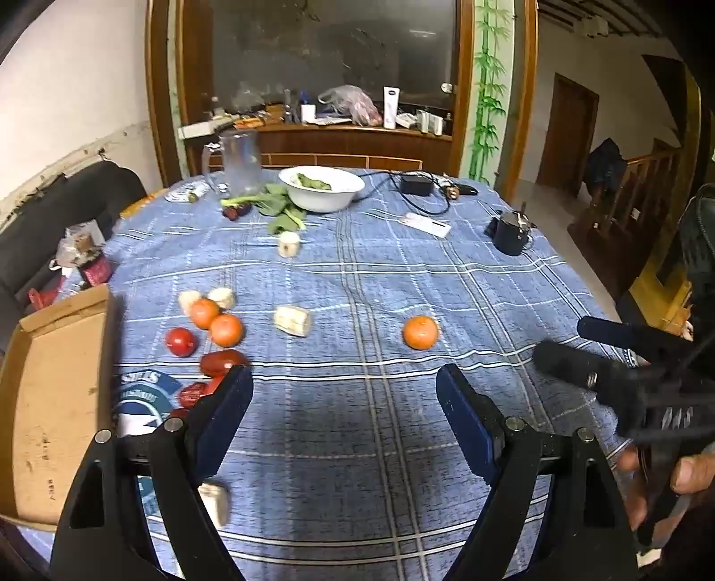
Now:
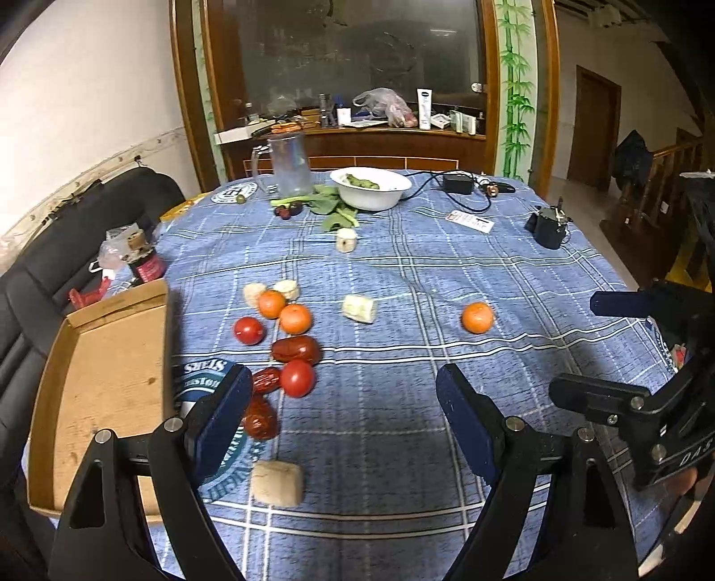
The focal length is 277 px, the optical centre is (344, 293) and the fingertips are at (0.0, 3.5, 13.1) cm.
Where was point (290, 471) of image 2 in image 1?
[212, 494]
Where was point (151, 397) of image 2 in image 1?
[91, 408]
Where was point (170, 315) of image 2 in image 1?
[111, 322]
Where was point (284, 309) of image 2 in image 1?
[215, 320]
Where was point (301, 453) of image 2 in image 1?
[227, 474]
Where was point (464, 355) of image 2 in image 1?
[403, 373]
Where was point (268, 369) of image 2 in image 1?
[196, 385]
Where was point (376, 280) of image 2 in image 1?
[313, 289]
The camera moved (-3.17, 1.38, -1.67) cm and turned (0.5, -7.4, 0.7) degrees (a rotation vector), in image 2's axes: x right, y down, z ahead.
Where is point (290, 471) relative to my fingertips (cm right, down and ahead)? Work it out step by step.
Same point in image 1: (212, 494)
Lens distortion: too large to triangulate
Depth: about 15.3 cm
Right of the camera: about -3.6 cm
Down from the camera: about 11.9 cm
Offset = (right, down, depth) - fingertips = (-3.6, 11.9, 15.3) - (0.0, 3.5, 13.1) = (-3.6, 8.4, 2.2) cm
Between the fingers? no
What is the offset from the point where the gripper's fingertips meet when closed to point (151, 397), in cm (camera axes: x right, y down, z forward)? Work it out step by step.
Same point in image 1: (91, 408)
Lens distortion: too large to triangulate
Depth: about 21.7 cm
Right of the camera: about -19.7 cm
Down from the camera: about 10.6 cm
Offset = (right, down, depth) - fingertips = (-19.7, 10.6, 21.7) - (0.0, 3.5, 13.1) = (-19.7, 7.1, 8.6) cm
Between the fingers? no
